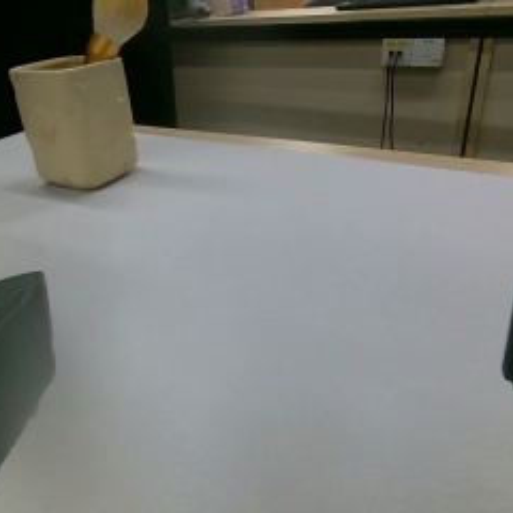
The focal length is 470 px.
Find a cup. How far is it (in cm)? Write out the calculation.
Position in the image: (73, 103)
Opposite edges: (27, 133), (132, 112)
Apparent size = √((132 − 27)² + (133 − 112)²) = 107 px
Physical size ≈ 9.6 cm
Distance = focal length × physical size ÷ apparent size = 470 × 9.6 ÷ 107 = 42.2 cm
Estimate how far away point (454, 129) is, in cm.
140.3
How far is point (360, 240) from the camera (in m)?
0.31
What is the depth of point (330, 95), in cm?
152.6
